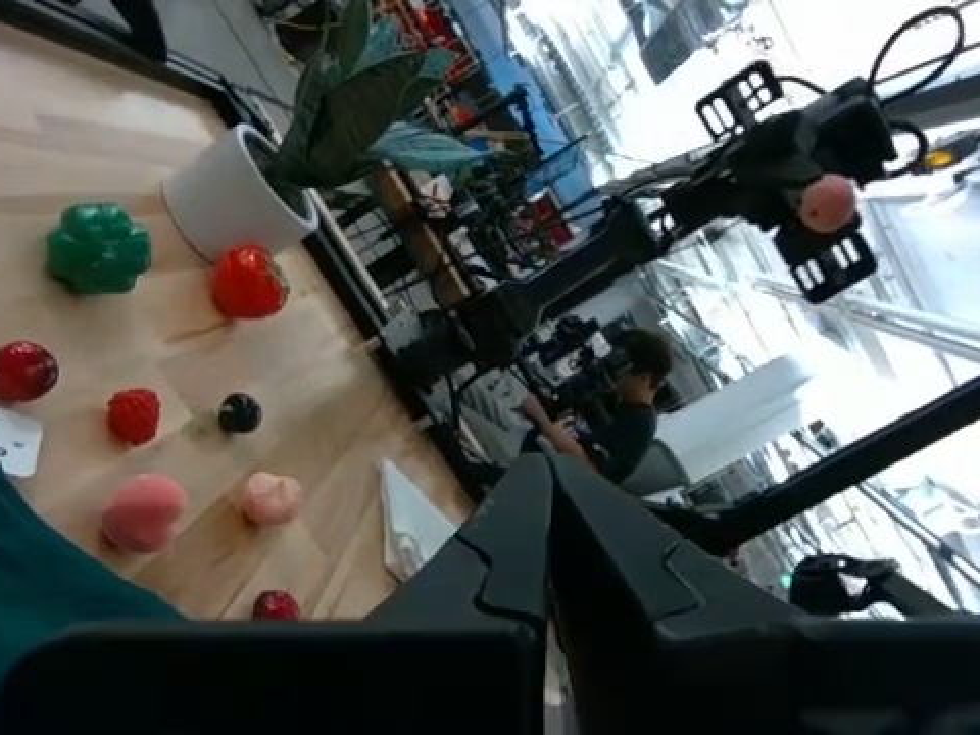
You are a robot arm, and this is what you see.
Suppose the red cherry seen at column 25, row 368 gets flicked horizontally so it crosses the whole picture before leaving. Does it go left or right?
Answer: Right.
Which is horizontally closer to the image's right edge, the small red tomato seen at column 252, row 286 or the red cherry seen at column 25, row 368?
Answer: The small red tomato.
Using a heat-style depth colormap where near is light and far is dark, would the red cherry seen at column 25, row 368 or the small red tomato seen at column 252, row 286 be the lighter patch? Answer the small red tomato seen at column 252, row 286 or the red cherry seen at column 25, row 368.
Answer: The red cherry.
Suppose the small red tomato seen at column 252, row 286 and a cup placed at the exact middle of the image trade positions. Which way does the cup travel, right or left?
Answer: Left.
